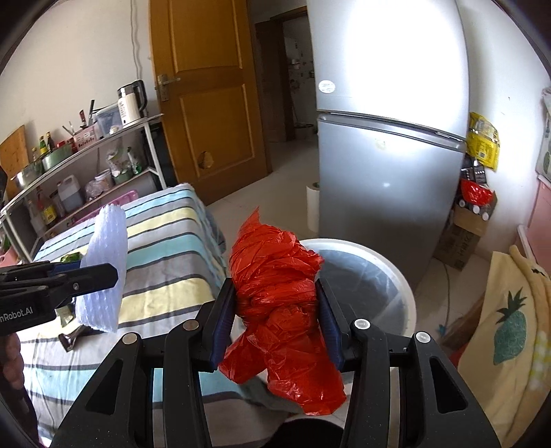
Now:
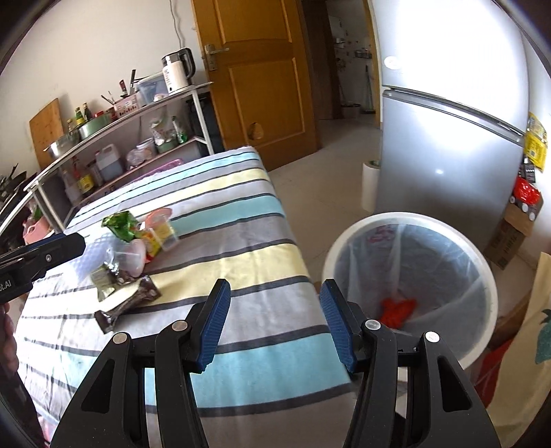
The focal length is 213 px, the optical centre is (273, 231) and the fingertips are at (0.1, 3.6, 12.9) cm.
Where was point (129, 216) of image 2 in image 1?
[80, 256]
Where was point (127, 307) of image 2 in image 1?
[82, 330]
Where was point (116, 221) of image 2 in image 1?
[70, 261]
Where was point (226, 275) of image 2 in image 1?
[148, 305]
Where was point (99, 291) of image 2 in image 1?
[62, 318]
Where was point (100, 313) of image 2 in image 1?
[62, 335]
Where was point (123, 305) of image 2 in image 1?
[79, 329]
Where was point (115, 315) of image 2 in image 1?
[74, 337]
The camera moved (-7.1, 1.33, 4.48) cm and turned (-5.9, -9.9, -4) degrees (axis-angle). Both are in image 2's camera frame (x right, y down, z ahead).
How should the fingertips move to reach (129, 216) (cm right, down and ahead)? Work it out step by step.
Same point in image 1: (80, 256)
Lens distortion: too large to triangulate
Depth by eye: about 23.3 cm
Right of the camera: about -19.1 cm
Down from the camera: about -2.0 cm
From the fingertips = (right, down, depth) - fingertips = (-19.1, -2.0, 23.3) - (0.1, 3.6, 12.9) = (-19.2, -5.6, 10.4) cm
Between the fingers? no
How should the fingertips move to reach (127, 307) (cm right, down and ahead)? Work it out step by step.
Same point in image 1: (82, 330)
Lens distortion: too large to triangulate
Depth by eye: about 16.8 cm
Right of the camera: about -14.8 cm
Down from the camera: about 7.6 cm
From the fingertips = (right, down, depth) - fingertips = (-14.8, 7.6, 16.8) - (0.1, 3.6, 12.9) = (-14.9, 4.0, 3.9) cm
Between the fingers? no
